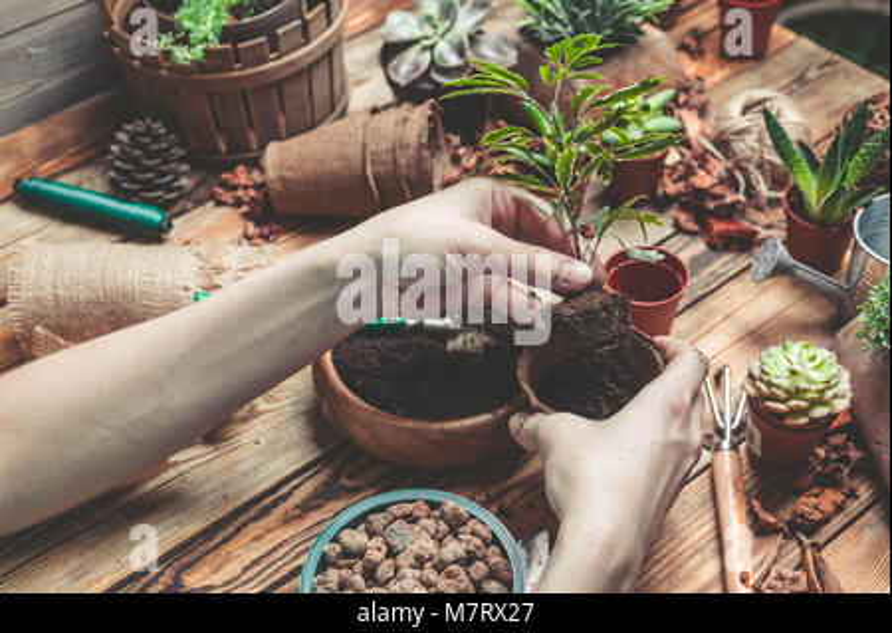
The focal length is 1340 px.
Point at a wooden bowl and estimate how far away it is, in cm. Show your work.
Location: (409, 429)
Opposite edges: (316, 399), (506, 451)
Span in the image = sqrt((506 - 316)^2 + (451 - 399)^2) = 197 px
Physical span ≈ 13.8 cm
Distance = focal length * physical span / span in the image = 1340 * 13.8 / 197 = 93.9 cm
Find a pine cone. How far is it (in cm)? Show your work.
Location: (147, 163)
Opposite edges: (131, 122), (163, 207)
Span in the image = sqrt((163 - 131)^2 + (207 - 122)^2) = 91 px
Physical span ≈ 7.9 cm
Distance = focal length * physical span / span in the image = 1340 * 7.9 / 91 = 116.3 cm
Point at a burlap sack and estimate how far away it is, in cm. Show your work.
Location: (111, 286)
Opposite edges: (8, 306), (270, 256)
Span in the image = sqrt((270 - 8)^2 + (306 - 256)^2) = 267 px
Physical span ≈ 20.8 cm
Distance = focal length * physical span / span in the image = 1340 * 20.8 / 267 = 104.4 cm
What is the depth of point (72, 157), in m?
1.219
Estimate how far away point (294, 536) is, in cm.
94.7
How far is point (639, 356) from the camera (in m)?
0.937
